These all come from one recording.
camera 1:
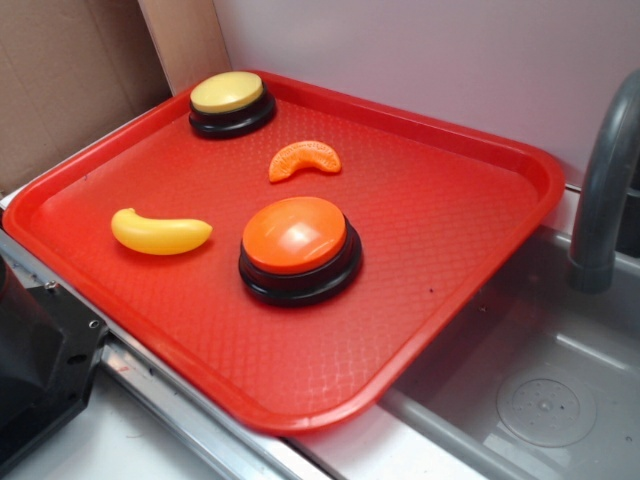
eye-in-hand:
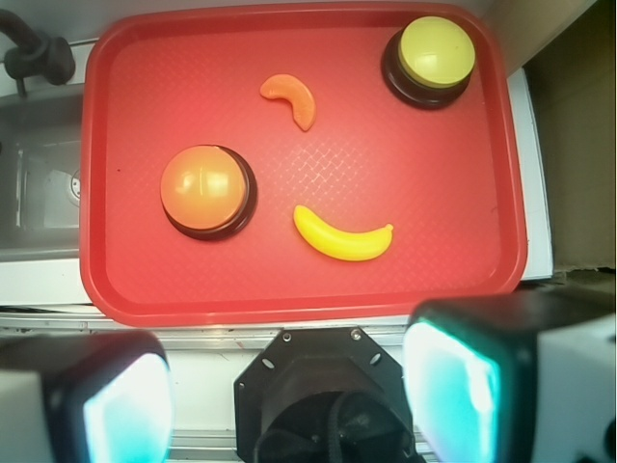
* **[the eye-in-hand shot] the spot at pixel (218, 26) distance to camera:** 12 in
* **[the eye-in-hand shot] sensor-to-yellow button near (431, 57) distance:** 11 in
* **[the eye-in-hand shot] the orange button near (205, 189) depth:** 10 in
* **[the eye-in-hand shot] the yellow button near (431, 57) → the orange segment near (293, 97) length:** 5 in
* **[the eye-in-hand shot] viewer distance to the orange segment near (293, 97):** 12 in
